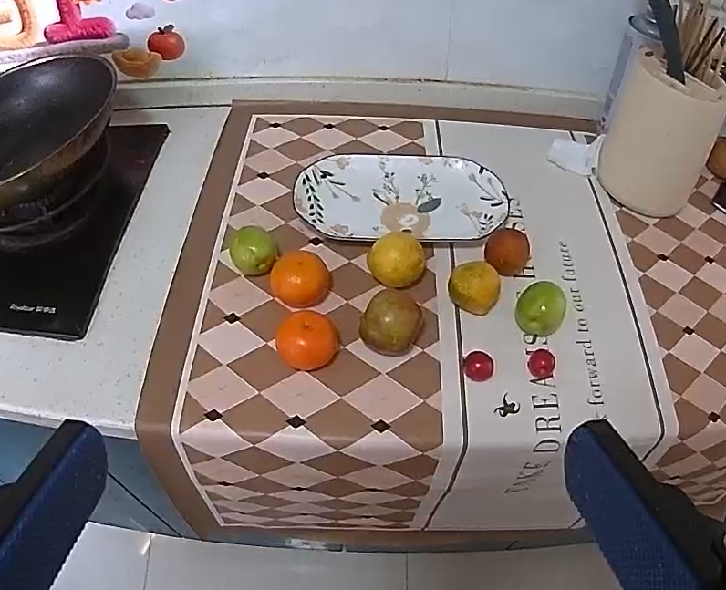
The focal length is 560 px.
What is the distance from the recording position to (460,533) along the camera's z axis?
2.445ft

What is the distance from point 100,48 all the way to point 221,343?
56.0 centimetres

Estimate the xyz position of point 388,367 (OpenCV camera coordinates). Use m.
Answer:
(0.027, 0.076, 0.584)

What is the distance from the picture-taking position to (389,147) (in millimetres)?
802

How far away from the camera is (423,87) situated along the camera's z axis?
845 millimetres

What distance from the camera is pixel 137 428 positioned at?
52.9 cm

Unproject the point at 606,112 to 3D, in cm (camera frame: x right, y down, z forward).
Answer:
(41.1, -29.8, 83.9)

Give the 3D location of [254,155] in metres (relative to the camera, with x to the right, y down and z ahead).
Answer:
(-0.157, -0.202, 0.785)

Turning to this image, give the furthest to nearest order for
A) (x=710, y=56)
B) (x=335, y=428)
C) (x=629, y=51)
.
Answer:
(x=629, y=51) > (x=710, y=56) > (x=335, y=428)

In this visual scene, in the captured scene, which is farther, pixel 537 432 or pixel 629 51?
pixel 629 51

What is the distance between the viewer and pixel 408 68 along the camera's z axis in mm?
828

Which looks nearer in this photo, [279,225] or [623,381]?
[623,381]

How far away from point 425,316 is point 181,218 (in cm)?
34.3

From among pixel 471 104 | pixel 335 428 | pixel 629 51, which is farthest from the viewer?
pixel 471 104

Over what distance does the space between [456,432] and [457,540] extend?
0.338 m

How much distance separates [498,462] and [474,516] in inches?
6.93

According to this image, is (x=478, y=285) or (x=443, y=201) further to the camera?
(x=443, y=201)

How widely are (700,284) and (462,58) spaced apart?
0.490m

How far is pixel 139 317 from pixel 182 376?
99 mm

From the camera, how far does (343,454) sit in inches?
21.27

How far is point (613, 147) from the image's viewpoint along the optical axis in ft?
2.367

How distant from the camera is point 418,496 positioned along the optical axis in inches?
24.58

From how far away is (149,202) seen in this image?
72.1 cm
